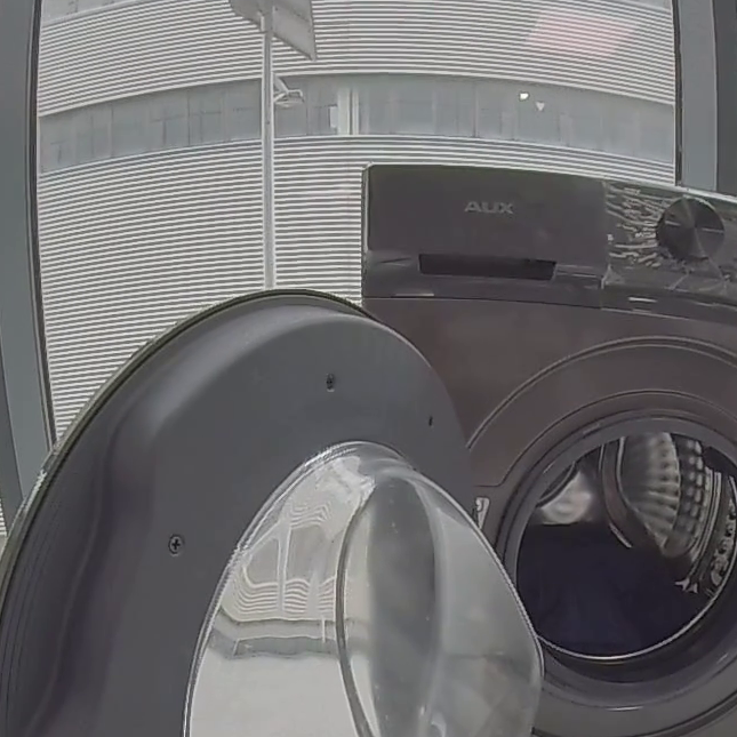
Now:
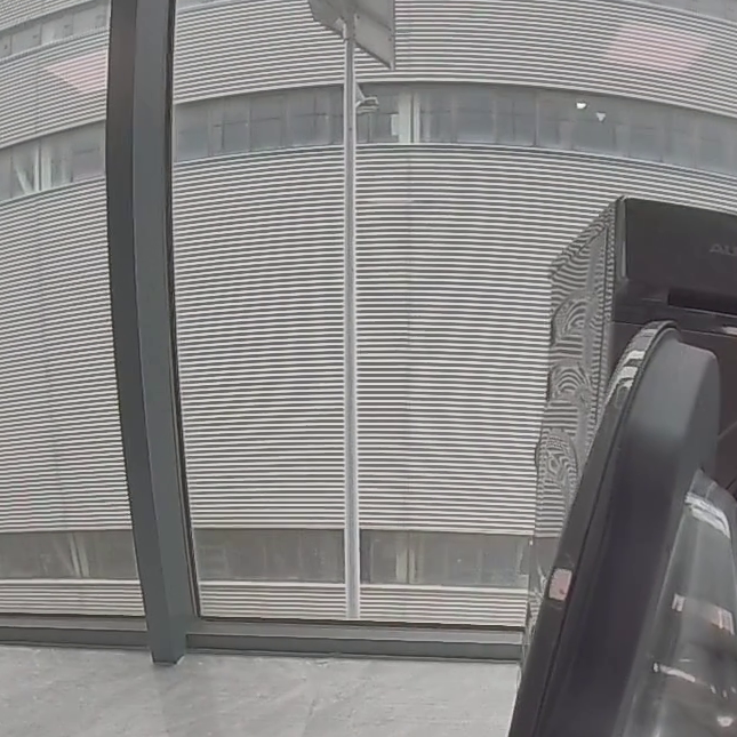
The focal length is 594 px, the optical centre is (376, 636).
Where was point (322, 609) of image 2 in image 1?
hidden
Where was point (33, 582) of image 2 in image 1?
out of view
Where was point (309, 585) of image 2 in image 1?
hidden
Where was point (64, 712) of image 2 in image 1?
out of view
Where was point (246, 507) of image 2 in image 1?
hidden
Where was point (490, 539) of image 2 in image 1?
hidden
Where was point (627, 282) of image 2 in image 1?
[373, 254]
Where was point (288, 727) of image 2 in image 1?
hidden
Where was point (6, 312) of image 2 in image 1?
out of view
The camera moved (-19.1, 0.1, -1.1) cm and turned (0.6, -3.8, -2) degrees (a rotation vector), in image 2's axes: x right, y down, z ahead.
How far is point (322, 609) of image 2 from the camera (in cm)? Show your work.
Match in image 1: hidden, so can't triangulate
Depth by eye ≈ 149.6 cm
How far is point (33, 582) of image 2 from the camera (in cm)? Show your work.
Match in image 1: out of view, so can't triangulate
Depth by eye ≈ 152.6 cm
